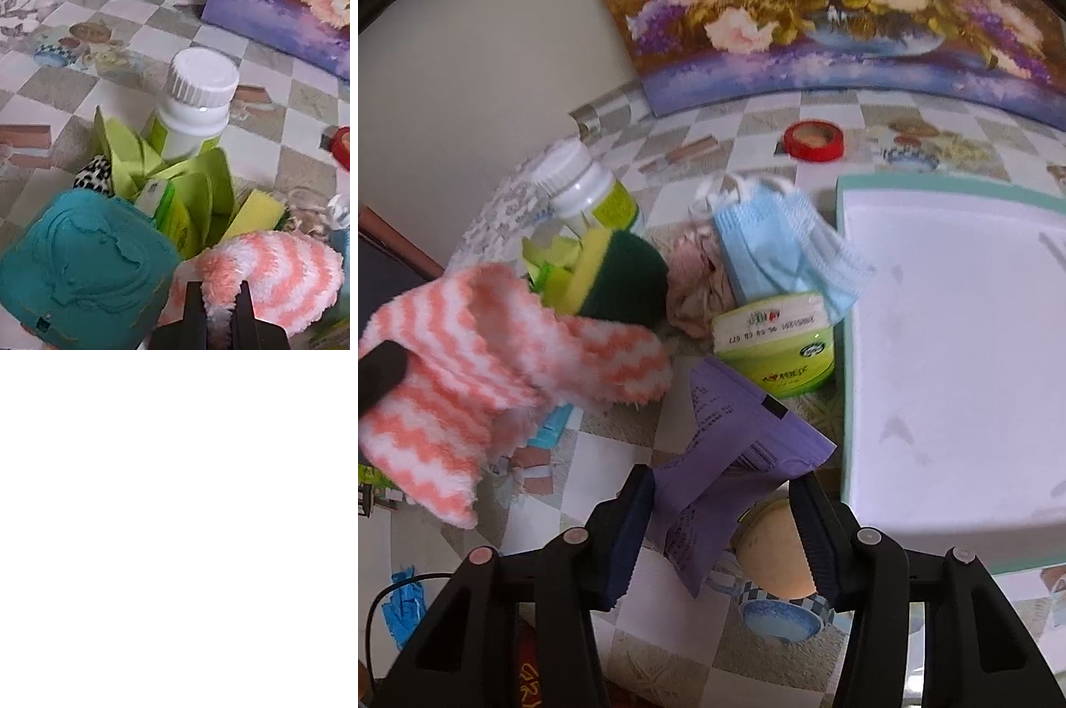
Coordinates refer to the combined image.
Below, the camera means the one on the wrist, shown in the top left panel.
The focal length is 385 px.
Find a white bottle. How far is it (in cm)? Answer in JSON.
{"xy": [195, 113], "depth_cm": 27.0}
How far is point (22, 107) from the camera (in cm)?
32.8
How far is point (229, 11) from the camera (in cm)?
47.4
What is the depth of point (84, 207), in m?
0.20
